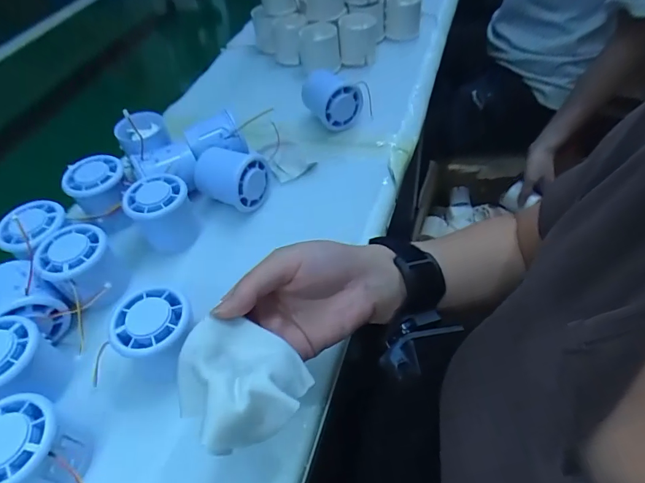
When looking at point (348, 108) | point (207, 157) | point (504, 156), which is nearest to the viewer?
point (207, 157)

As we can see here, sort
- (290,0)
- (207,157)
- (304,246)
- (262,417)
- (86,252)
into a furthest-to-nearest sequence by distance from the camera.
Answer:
(290,0)
(207,157)
(86,252)
(304,246)
(262,417)

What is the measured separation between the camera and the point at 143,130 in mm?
455

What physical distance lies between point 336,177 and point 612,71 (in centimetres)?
57.6

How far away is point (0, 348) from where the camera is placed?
11.40 inches

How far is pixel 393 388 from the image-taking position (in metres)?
0.498

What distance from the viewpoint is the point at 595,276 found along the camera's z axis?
192mm

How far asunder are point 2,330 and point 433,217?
868 millimetres

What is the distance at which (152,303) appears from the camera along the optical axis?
0.993ft

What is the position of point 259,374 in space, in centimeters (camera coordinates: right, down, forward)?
(-3.2, 6.7, 21.2)

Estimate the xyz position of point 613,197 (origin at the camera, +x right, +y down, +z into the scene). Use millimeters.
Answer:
(132, -20, 192)

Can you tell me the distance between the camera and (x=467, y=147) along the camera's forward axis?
3.074 feet

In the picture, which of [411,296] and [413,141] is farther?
[413,141]

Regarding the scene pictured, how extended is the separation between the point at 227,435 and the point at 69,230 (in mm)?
251

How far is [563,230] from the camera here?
0.706ft

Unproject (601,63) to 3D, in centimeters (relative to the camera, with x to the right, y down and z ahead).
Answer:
(49.9, -31.8, 75.6)

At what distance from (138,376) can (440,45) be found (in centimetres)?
63.2

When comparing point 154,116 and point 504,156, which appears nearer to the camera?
point 154,116

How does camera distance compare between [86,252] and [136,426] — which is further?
[86,252]

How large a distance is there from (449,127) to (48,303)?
81.2 cm

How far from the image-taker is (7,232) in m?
0.359

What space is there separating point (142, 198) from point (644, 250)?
0.357m

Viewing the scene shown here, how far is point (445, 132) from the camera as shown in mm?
912
